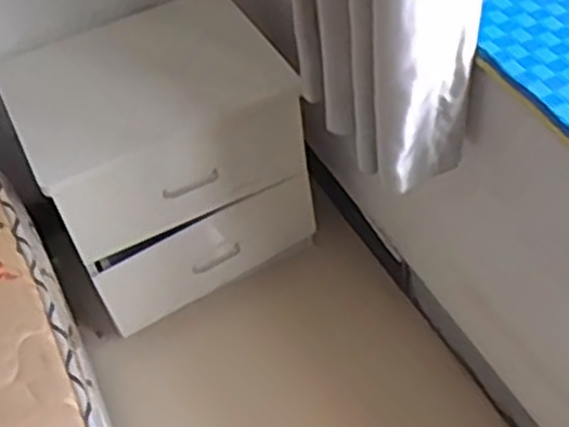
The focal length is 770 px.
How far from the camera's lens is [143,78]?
51.64 inches

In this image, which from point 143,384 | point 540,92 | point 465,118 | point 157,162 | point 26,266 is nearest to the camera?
point 540,92

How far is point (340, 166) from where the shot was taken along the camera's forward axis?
1595mm

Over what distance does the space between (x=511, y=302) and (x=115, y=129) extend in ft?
2.262

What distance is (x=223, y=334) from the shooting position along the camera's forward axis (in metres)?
1.561

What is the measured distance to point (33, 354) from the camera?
1052mm

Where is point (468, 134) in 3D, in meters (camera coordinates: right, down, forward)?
(0.262, -0.112, 1.083)

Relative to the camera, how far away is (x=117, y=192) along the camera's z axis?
1.294m

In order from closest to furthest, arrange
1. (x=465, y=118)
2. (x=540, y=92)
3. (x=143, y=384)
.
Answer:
(x=540, y=92) → (x=465, y=118) → (x=143, y=384)

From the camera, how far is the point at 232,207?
1.419 meters

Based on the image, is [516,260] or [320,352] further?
[320,352]

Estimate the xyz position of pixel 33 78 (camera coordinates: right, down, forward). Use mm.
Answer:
(-412, -221, 1280)

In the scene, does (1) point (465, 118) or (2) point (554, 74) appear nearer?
(2) point (554, 74)

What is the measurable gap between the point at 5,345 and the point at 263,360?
1.885ft

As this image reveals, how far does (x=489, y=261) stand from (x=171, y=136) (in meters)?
0.556

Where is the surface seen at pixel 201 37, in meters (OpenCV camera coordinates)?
(-0.148, -0.313, 1.378)

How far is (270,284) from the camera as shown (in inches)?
64.58

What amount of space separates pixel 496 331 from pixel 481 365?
6.73 inches

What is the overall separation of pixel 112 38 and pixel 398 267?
0.695 metres

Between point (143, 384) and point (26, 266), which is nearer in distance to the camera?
point (26, 266)

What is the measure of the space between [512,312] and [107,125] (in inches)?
28.04

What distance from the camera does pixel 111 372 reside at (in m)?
1.484

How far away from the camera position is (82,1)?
1.447 metres
